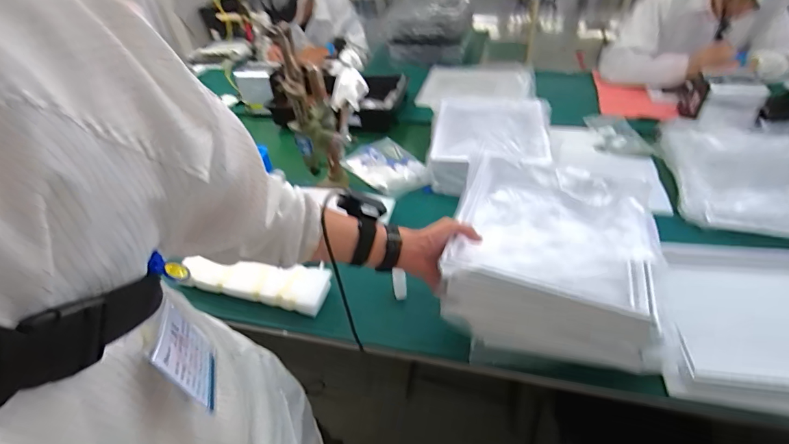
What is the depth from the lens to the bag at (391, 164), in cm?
115.7
